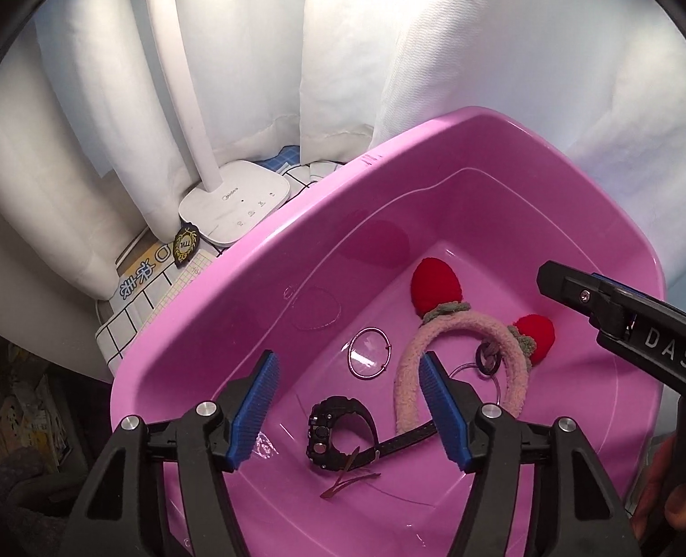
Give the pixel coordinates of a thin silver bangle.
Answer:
(368, 353)

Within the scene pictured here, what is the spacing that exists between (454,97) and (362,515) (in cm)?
36.9

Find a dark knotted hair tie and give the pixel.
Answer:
[487, 352]

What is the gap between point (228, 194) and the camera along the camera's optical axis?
357mm

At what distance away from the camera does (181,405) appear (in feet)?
0.365

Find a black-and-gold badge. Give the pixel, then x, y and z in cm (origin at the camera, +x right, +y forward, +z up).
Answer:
(185, 247), at (-21.0, 32.7, 4.2)

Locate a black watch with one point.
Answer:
(331,429)

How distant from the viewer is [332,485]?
210 mm

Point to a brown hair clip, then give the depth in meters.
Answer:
(328, 492), 0.202 meters

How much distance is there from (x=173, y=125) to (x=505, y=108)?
375 mm

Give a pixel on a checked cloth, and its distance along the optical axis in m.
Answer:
(123,322), 0.281 m

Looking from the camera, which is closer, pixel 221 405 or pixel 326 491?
pixel 221 405

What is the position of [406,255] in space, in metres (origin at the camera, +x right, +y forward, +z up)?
(0.066, 0.283, 0.024)

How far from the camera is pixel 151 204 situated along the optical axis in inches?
10.83

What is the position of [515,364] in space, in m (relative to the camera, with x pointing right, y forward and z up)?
(0.184, 0.245, -0.091)

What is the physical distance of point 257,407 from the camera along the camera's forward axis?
0.086 metres

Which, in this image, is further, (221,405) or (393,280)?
(393,280)

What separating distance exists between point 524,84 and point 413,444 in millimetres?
343

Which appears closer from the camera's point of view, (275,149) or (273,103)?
(273,103)

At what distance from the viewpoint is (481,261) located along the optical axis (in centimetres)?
31.7

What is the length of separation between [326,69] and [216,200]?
0.740 ft

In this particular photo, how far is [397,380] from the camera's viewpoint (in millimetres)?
246

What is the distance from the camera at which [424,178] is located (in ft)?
0.643
